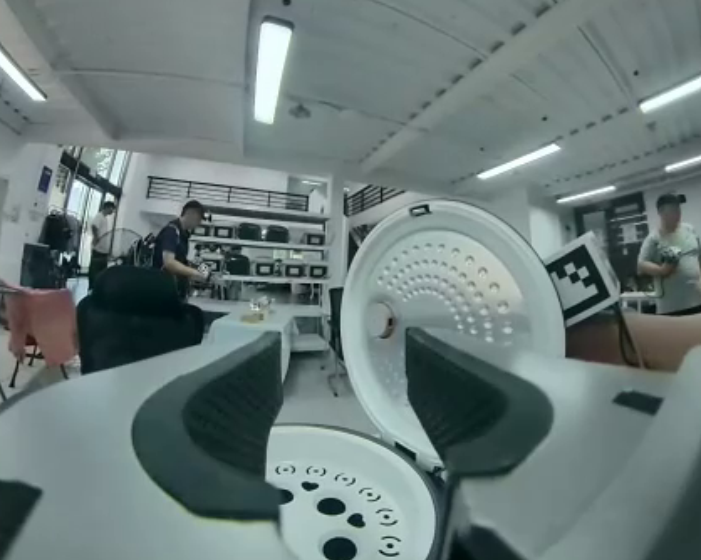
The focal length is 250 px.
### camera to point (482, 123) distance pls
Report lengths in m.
2.36

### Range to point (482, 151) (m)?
3.06

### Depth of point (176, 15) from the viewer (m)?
0.91

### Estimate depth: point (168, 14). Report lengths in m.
0.88

